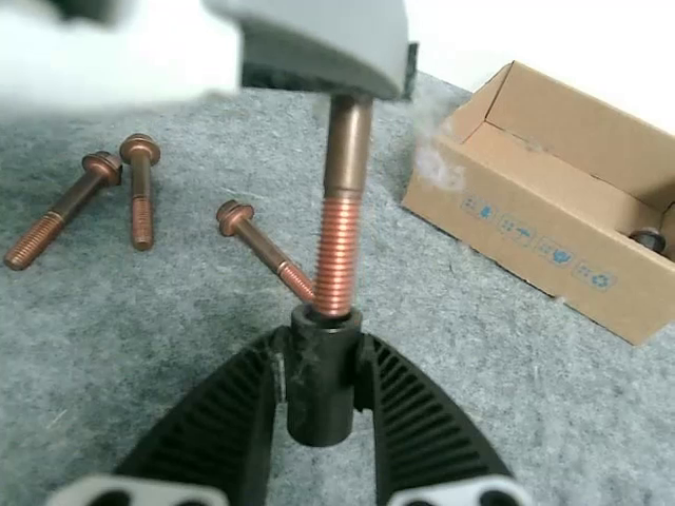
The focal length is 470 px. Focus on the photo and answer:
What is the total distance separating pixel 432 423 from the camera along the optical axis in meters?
0.092

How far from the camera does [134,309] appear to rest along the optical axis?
206 millimetres

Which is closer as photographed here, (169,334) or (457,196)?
(169,334)

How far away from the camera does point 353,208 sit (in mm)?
111

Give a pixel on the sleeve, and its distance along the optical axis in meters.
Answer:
(320,400), 0.115 meters

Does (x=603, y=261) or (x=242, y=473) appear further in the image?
(x=603, y=261)

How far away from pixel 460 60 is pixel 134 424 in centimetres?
37.2

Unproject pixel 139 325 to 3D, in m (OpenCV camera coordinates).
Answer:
(-0.089, 0.030, 0.201)

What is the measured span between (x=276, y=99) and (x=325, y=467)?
0.257 m

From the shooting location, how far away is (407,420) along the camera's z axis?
9.3 centimetres

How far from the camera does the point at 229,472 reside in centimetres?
8.0

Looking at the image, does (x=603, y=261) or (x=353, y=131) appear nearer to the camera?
(x=353, y=131)

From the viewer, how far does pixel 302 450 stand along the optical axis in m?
0.180

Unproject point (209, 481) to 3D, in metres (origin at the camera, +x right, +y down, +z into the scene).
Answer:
(-0.023, 0.037, 0.077)

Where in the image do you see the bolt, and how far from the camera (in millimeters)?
(338, 244), 112 millimeters

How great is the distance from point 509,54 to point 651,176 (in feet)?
0.480

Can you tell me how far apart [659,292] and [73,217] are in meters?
0.282

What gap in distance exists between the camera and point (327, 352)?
0.112 metres

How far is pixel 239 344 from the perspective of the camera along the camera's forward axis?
0.672 ft
